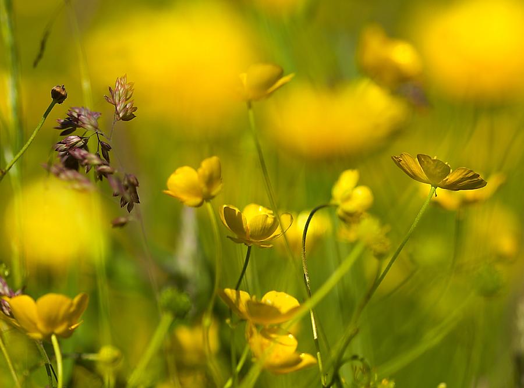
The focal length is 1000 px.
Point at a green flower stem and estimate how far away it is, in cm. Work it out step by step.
Pixel: (375, 285)
Edge pixels: (328, 385), (434, 188)
Apparent size = sqrt((434 - 328)**2 + (385 - 188)**2) = 224 px
Actual size ~ 5.5 cm
Depth = focal length * actual size / apparent size = 1000 * 5.5 / 224 = 24.6 cm
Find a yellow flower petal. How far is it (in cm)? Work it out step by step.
Pixel: (272, 308)
Edge pixels: (247, 313), (299, 303)
Apparent size = sqrt((299 - 247)**2 + (313 - 303)**2) = 53 px
Actual size ~ 1.3 cm
Depth = focal length * actual size / apparent size = 1000 * 1.3 / 53 = 24.5 cm
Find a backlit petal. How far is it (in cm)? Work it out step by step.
Pixel: (410, 167)
Edge pixels: (393, 156), (430, 183)
Apparent size = sqrt((430 - 393)**2 + (183 - 156)**2) = 46 px
Actual size ~ 1.1 cm
Depth = focal length * actual size / apparent size = 1000 * 1.1 / 46 = 23.9 cm
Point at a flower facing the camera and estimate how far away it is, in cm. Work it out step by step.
Pixel: (438, 172)
Edge pixels: (391, 157), (484, 185)
Apparent size = sqrt((484 - 391)**2 + (185 - 157)**2) = 97 px
Actual size ~ 2.3 cm
Depth = focal length * actual size / apparent size = 1000 * 2.3 / 97 = 23.7 cm
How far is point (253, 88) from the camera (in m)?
0.277
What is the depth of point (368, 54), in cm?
35.9
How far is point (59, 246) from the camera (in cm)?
36.9
